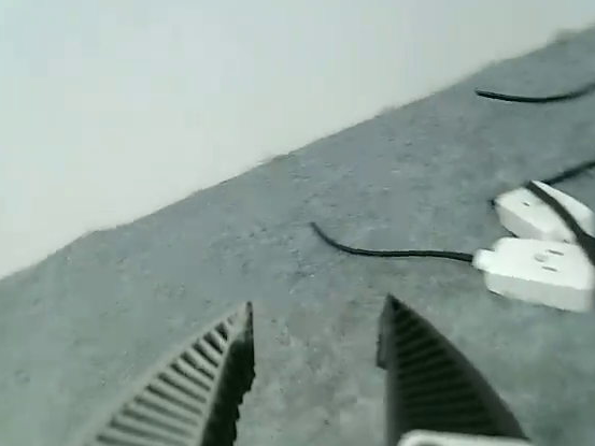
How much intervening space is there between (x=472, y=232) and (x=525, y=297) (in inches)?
2.61

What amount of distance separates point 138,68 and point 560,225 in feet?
1.077

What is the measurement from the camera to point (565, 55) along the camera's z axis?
0.462 metres

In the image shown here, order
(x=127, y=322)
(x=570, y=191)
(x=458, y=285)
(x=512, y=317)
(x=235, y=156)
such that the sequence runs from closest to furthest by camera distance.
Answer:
(x=512, y=317) < (x=458, y=285) < (x=570, y=191) < (x=127, y=322) < (x=235, y=156)

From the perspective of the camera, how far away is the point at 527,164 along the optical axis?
1.123 feet

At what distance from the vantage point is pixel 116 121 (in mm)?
413

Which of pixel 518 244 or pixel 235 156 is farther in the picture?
pixel 235 156

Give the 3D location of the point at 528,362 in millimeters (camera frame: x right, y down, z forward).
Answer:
(105, 64, 220)

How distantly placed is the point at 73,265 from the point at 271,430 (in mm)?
265

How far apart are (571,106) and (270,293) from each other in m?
0.282

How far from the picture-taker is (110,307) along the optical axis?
1.164 ft

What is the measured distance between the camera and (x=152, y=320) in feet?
1.081

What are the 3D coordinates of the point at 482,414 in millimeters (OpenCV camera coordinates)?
(32, 33, 83)

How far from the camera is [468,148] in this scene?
0.382 metres

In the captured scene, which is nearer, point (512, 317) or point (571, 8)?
point (512, 317)

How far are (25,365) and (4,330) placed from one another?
0.059 meters

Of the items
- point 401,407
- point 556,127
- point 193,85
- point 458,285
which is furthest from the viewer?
point 193,85

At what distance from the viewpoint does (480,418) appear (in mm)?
82

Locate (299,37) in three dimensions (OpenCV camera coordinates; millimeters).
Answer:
(2, -161, 423)

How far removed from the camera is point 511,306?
0.247m

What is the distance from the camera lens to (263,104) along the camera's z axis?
44.2 cm

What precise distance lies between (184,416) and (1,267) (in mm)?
431

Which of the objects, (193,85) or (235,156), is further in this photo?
(235,156)
